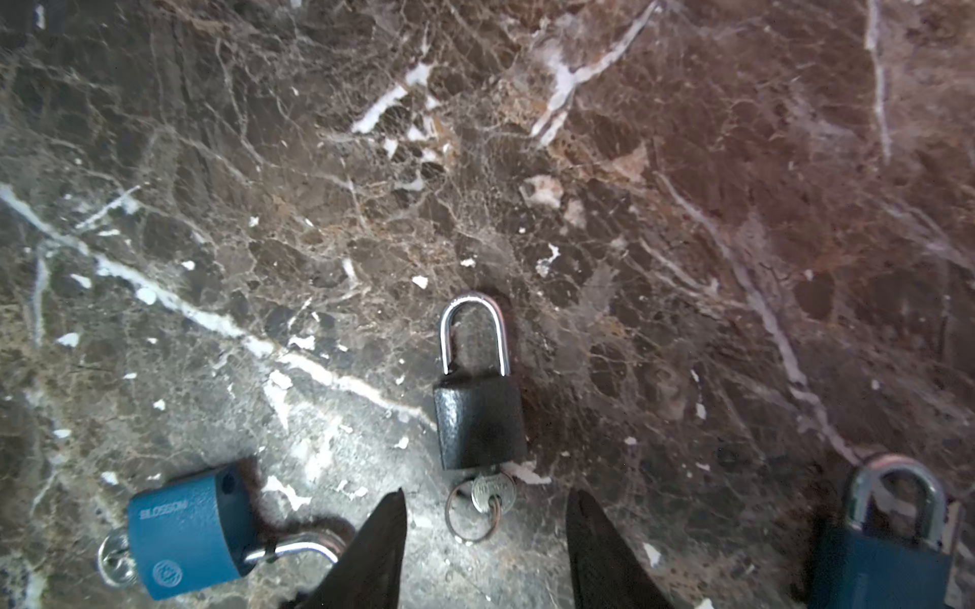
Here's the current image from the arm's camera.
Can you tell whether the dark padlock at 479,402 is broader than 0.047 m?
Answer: No.
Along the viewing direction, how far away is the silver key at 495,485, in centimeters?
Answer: Roughly 13.0 cm.
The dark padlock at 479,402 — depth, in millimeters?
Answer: Roughly 122 mm.
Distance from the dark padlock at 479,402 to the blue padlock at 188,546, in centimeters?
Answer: Roughly 11.4 cm.
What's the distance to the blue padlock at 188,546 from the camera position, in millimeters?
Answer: Roughly 121 mm.
